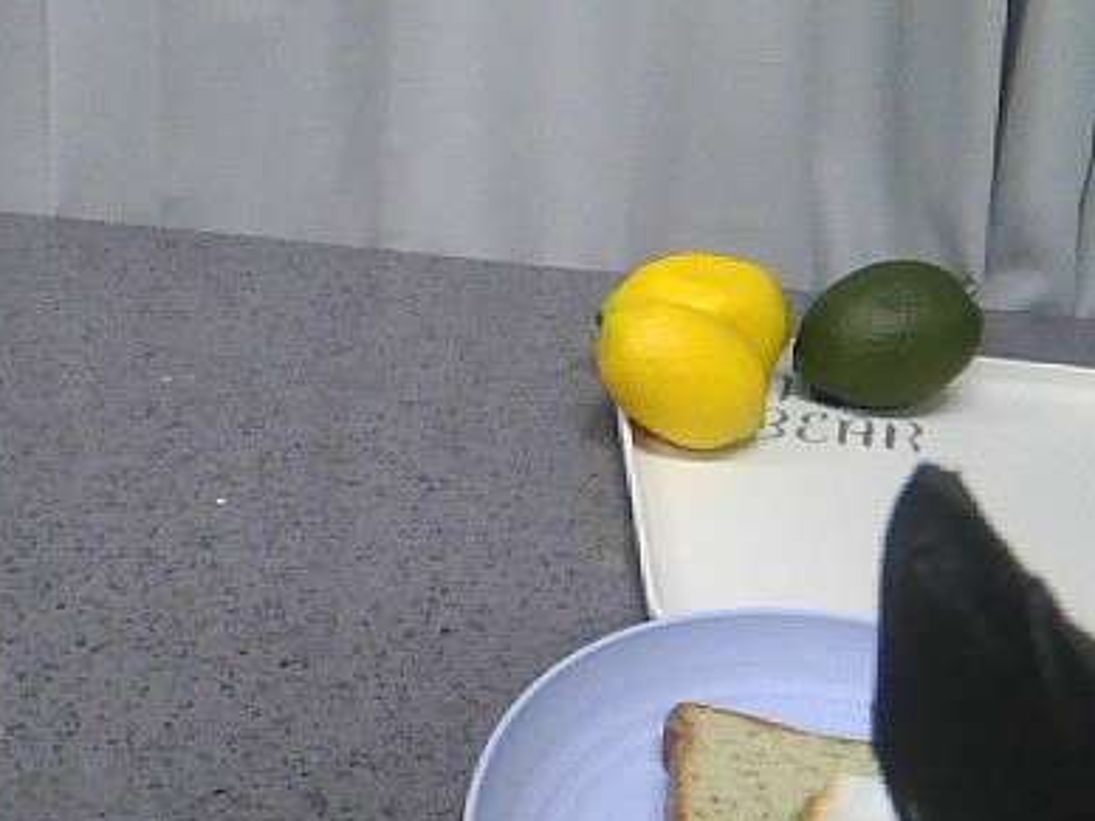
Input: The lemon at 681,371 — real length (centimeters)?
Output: about 7.7 centimetres
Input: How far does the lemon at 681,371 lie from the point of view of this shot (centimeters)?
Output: about 57.2 centimetres
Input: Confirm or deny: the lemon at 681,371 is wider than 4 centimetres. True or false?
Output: true
